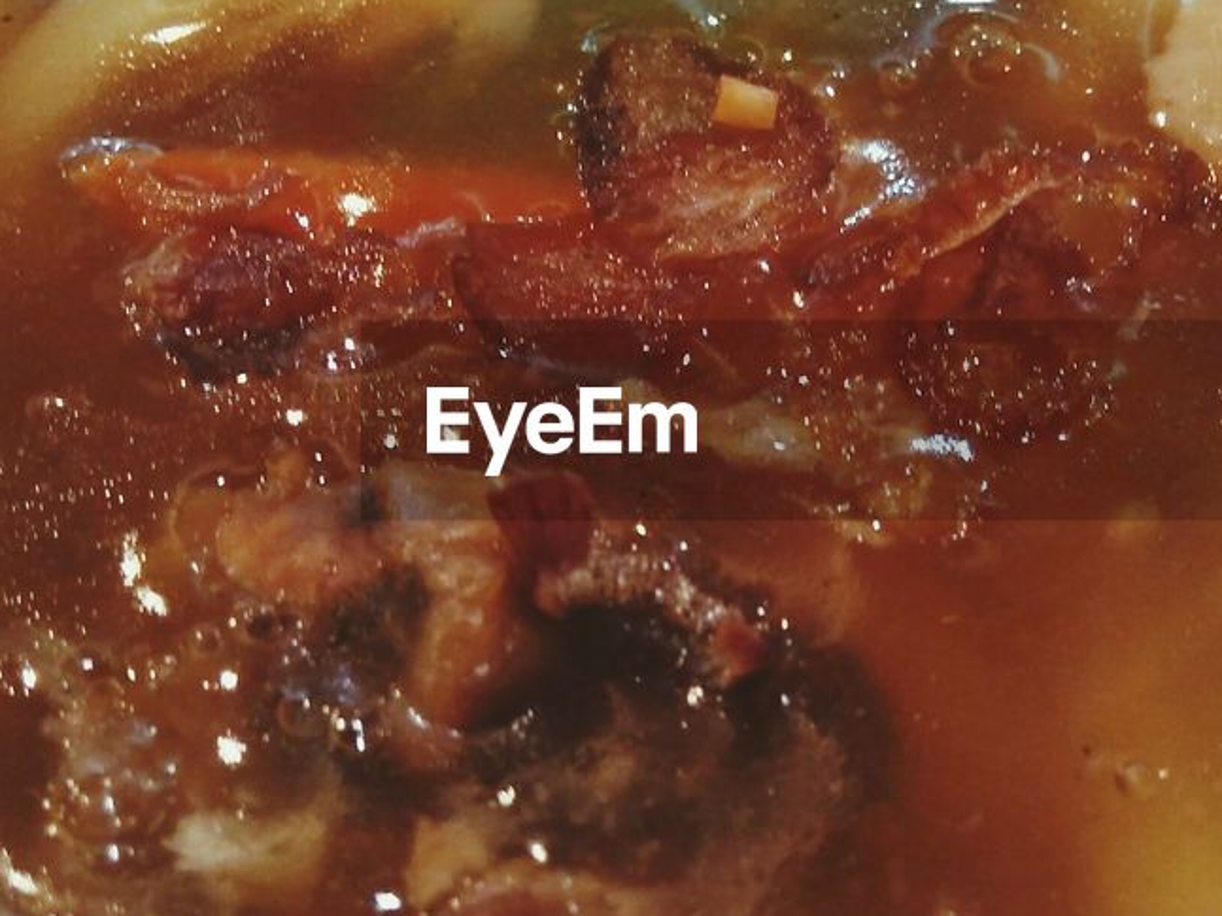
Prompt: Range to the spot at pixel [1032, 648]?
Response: About 194 mm

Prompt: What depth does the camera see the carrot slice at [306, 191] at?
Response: About 213 mm

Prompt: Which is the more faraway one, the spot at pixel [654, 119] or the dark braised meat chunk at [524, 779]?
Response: The spot at pixel [654, 119]

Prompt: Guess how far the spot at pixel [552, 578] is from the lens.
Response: About 186 mm

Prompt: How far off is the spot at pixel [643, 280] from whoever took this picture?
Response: About 205 mm

